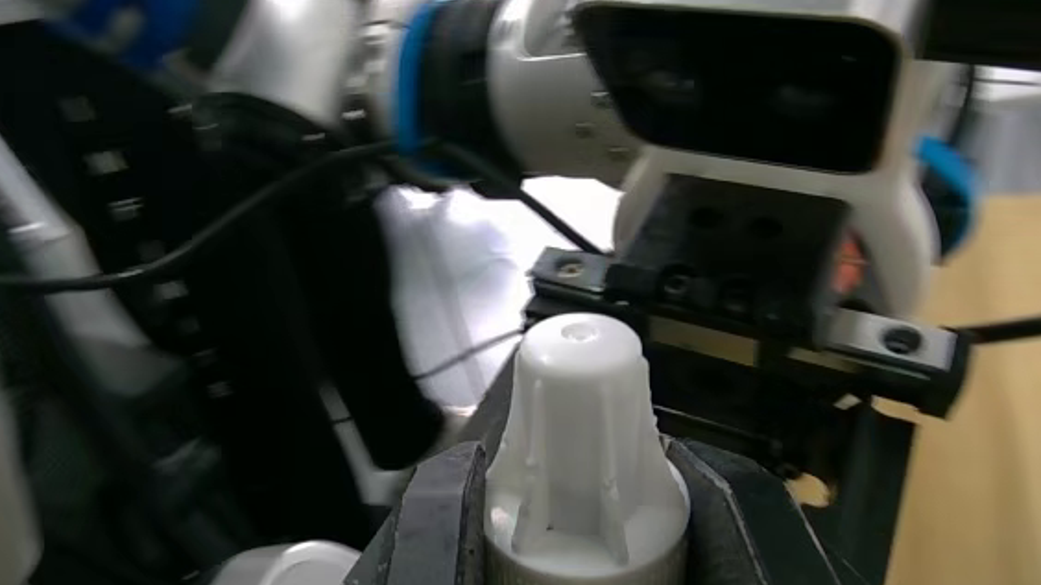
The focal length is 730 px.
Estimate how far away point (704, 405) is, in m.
0.14
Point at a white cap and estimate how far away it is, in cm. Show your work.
Location: (587, 499)
Endpoints: (487, 494), (688, 503)
Span in the image = sqrt((688 - 487)^2 + (503 - 494)^2) = 201 px
Physical span: about 2.4 cm
Depth = focal length * physical span / span in the image = 730 * 2.4 / 201 = 8.7 cm
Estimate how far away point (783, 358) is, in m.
0.12
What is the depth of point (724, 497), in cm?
7.8
